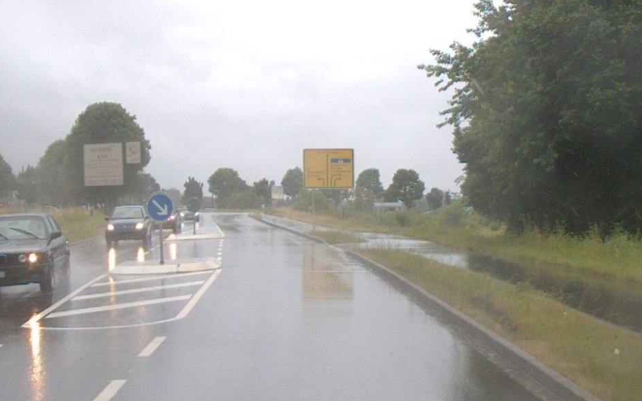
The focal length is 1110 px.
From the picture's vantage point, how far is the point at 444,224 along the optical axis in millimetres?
44440

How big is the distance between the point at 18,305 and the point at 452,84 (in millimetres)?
20285

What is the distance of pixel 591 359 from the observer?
32.2 ft

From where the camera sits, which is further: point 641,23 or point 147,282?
point 641,23

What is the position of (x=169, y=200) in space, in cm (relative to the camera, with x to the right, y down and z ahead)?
(-338, 1, 2485)

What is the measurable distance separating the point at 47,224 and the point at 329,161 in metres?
57.0

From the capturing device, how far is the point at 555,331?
1166 centimetres

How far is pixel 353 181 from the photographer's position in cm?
7894

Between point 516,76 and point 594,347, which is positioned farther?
point 516,76

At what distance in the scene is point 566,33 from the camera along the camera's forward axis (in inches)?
1244

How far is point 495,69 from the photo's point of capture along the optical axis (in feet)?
118

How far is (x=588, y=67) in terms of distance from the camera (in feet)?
105

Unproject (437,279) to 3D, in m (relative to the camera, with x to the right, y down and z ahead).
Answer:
(1.94, 1.25, 18.44)

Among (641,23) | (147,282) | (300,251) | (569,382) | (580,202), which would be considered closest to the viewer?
(569,382)

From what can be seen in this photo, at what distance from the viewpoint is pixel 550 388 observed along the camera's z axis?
355 inches

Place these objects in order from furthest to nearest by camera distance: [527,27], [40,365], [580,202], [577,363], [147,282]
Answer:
[580,202] > [527,27] > [147,282] > [40,365] > [577,363]

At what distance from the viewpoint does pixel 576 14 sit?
104 ft

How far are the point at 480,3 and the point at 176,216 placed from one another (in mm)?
18434

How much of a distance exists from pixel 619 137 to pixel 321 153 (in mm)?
41768

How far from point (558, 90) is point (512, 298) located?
1854 cm

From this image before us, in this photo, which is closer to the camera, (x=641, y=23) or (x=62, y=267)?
(x=62, y=267)

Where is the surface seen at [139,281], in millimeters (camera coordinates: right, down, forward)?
(-3977, 1711, 24513)

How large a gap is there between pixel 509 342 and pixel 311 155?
6770 cm
